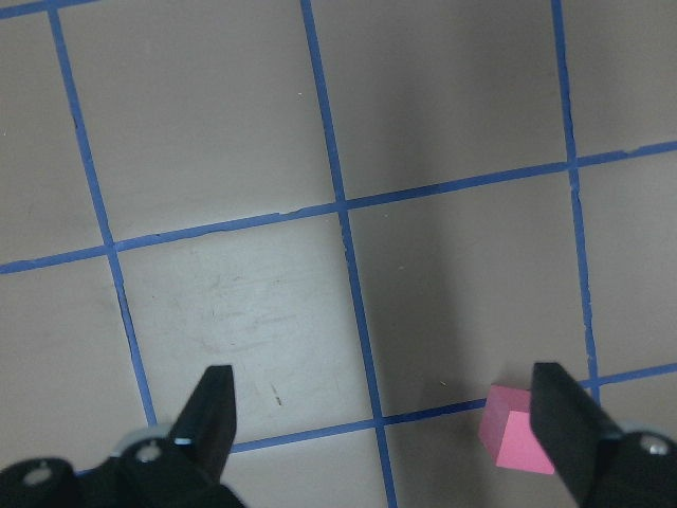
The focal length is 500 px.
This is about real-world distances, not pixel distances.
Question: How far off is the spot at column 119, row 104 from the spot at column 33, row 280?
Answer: The spot at column 33, row 280 and the spot at column 119, row 104 are 19.9 cm apart.

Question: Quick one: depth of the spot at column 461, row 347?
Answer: In camera coordinates, the spot at column 461, row 347 has a depth of 52.7 cm.

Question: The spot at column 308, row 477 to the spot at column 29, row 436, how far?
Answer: Going straight from the spot at column 308, row 477 to the spot at column 29, row 436 covers 30.1 cm.

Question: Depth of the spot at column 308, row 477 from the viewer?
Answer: From the look of it, the spot at column 308, row 477 is 54.2 cm from the camera.

